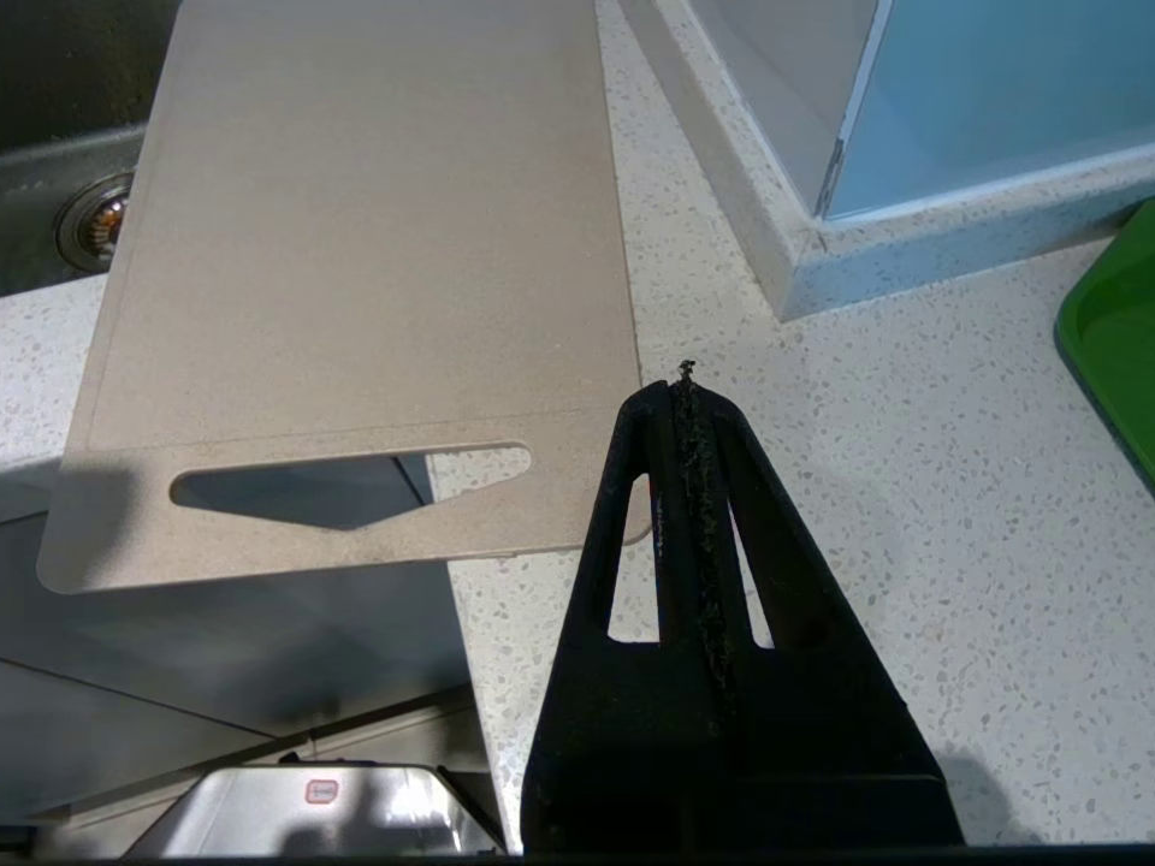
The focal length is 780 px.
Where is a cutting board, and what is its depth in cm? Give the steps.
Position in the image: (368, 290)
Edges: (106, 295), (628, 295)
Size in pixels = 628 - 106 = 522 px
True size ≈ 24.9 cm
Distance from the camera = focal length * true size / size in pixels = 780 * 24.9 / 522 = 37.2 cm
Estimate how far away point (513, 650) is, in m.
0.291
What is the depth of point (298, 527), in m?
0.314
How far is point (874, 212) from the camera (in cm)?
32.6
